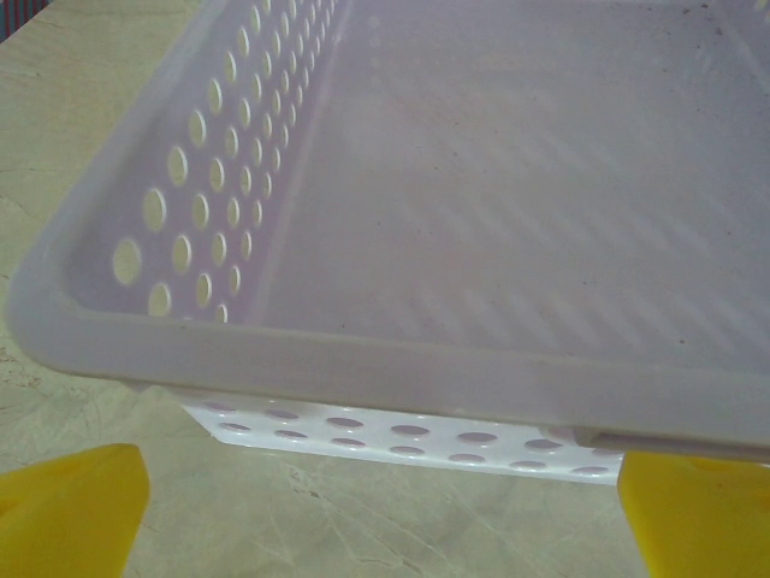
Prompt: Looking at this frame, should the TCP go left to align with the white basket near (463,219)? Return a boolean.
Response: false

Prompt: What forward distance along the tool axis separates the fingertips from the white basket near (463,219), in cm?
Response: Around 11.7cm forward.

